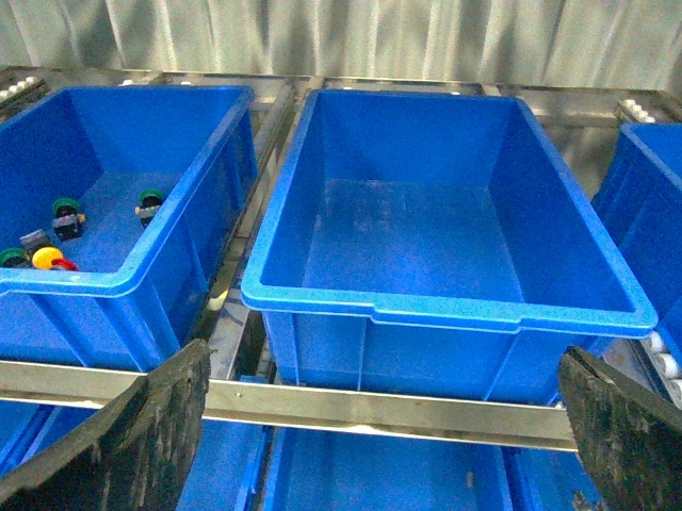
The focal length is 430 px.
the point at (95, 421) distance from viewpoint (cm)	7
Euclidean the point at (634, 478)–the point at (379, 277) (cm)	54
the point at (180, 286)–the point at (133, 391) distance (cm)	43
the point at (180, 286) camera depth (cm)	48
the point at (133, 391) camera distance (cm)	8
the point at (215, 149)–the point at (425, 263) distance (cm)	33
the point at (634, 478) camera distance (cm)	8
